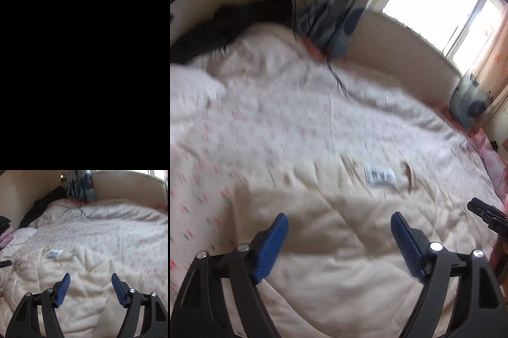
The label at x=54, y=253 appears at a camera distance of 281 mm.
The difference in camera distance, point x=89, y=223 minus point x=84, y=319, is 305 mm.
Of point x=94, y=262 and point x=82, y=280, the one farther from the camera is point x=94, y=262.
From the viewpoint of this photo, point x=111, y=263 is 219 mm away.
